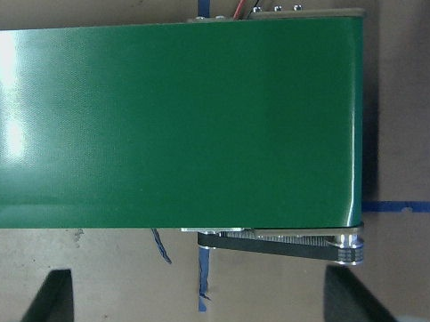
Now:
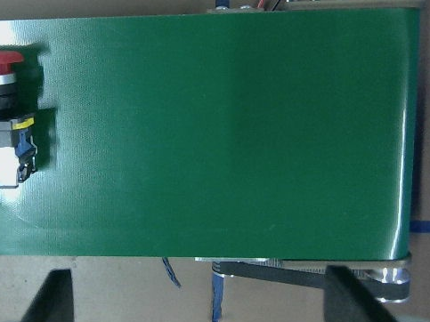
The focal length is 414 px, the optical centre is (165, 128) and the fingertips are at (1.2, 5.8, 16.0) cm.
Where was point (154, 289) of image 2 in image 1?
[148, 266]
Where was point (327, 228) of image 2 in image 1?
[292, 201]
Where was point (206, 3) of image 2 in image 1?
[190, 13]
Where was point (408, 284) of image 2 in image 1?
[361, 248]
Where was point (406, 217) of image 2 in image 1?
[357, 191]
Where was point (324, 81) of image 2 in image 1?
[287, 78]
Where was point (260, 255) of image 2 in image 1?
[237, 225]
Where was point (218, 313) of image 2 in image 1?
[205, 286]
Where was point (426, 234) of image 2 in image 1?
[385, 213]
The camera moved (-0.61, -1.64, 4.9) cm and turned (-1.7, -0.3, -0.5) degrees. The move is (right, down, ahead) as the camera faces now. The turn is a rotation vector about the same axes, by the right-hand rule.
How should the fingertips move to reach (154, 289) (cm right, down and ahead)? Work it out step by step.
Match in image 1: (148, 266)
Lens distortion: small
Corrected for the turn = (148, 266) rotated by (1.7, 0.3, 0.5) degrees = (149, 252)
Disparity in y = 252 - 289 = -37 px
Pixels from centre = 252 - 128 = 124 px
Depth = (focal length * move down - pixels from centre * move ahead) / disparity = (414 * (-1.64) - 124 * 4.9) / (-37) = (-678.96 - 607.6) / (-37) = -1286.56 / (-37) = 34.8 cm
Right of the camera = (x - centre x) * depth / focal length = (154 - 165) * 34.8 / 414 = -0.9 cm
Down from the camera = (y - centre y) * depth / focal length = (289 - 128) * 34.8 / 414 = 13.5 cm
Offset = (right, down, depth) - fingertips = (-0.9, 13.5, 34.8) - (1.2, 5.8, 16.0) = (-2.1, 7.7, 18.8) cm
Between the fingers? no
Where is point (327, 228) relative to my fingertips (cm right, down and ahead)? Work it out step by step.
Match in image 1: (292, 201)
Lens distortion: small
Corrected for the turn = (292, 201) rotated by (1.7, 0.3, 0.5) degrees = (293, 190)
Disparity in y = 190 - 228 = -38 px
Pixels from centre = 190 - 128 = 62 px
Depth = (focal length * move down - pixels from centre * move ahead) / disparity = (414 * (-1.64) - 62 * 4.9) / (-38) = (-678.96 - 303.8) / (-38) = -982.76 / (-38) = 25.9 cm
Right of the camera = (x - centre x) * depth / focal length = (327 - 165) * 25.9 / 414 = 10.1 cm
Down from the camera = (y - centre y) * depth / focal length = (228 - 128) * 25.9 / 414 = 6.3 cm
Offset = (right, down, depth) - fingertips = (10.1, 6.3, 25.9) - (1.2, 5.8, 16.0) = (8.9, 0.5, 9.9) cm
Between the fingers? no
